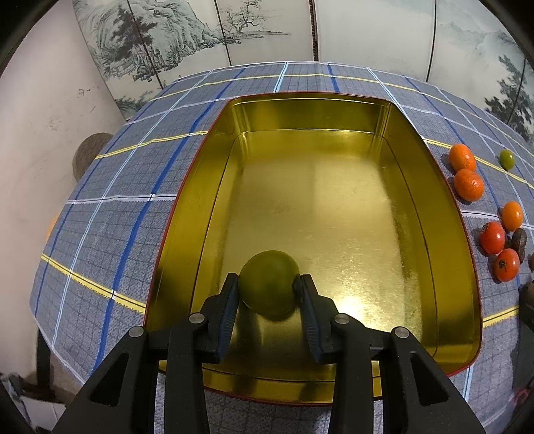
How far should the jaws open to grab the green fruit seen at (267, 276)? Tell me briefly. Answer: Close to 3 cm.
Distance of the green fruit seen at (267, 276) from the lens? Tell me briefly. Answer: About 10 cm.
